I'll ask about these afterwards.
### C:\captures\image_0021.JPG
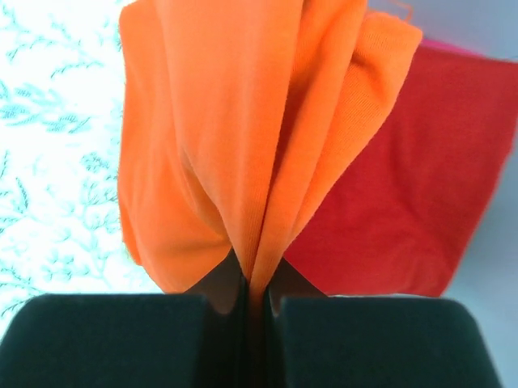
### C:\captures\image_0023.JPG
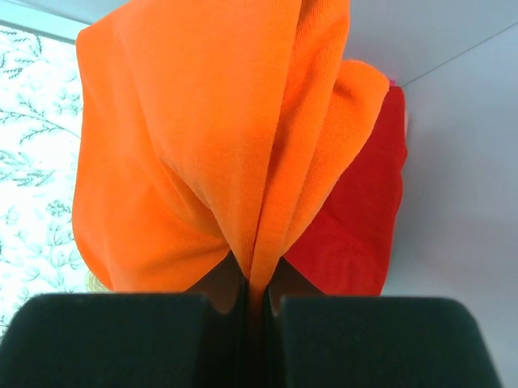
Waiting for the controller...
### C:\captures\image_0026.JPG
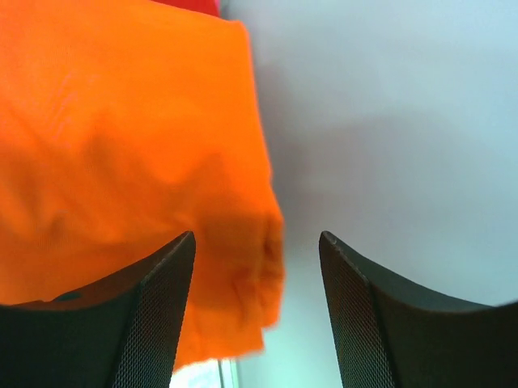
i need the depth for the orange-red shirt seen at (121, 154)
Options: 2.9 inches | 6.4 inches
6.4 inches
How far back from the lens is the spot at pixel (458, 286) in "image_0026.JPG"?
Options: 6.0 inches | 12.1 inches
6.0 inches
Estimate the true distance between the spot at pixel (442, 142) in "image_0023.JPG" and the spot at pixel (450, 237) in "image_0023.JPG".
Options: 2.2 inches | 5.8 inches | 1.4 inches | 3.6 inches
3.6 inches
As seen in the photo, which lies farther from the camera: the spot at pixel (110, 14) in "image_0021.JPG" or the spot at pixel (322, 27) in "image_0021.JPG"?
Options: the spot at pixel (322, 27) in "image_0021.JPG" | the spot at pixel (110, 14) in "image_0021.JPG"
the spot at pixel (110, 14) in "image_0021.JPG"
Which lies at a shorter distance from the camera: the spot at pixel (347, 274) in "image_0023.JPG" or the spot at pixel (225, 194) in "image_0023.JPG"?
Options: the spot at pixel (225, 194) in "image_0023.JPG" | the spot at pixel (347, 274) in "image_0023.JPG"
the spot at pixel (225, 194) in "image_0023.JPG"
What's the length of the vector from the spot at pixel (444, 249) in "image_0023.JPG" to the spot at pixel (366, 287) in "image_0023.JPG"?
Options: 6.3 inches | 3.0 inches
3.0 inches
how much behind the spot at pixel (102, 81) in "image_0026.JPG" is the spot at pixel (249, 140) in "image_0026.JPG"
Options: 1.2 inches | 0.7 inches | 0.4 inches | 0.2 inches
1.2 inches
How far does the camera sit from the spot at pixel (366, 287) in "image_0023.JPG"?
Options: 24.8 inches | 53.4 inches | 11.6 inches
11.6 inches
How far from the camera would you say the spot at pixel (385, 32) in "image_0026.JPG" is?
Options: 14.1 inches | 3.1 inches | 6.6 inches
6.6 inches
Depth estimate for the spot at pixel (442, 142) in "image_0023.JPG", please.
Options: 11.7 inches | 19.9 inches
11.7 inches
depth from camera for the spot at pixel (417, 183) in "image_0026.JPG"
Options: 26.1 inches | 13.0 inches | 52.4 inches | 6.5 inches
6.5 inches
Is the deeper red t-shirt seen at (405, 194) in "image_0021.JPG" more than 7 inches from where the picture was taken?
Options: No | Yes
Yes
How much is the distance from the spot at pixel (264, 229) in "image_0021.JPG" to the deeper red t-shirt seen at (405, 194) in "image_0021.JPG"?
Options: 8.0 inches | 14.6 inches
8.0 inches
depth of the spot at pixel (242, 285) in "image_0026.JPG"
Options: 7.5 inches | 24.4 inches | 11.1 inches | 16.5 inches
7.5 inches
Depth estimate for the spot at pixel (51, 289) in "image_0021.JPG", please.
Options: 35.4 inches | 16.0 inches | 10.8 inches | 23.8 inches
10.8 inches
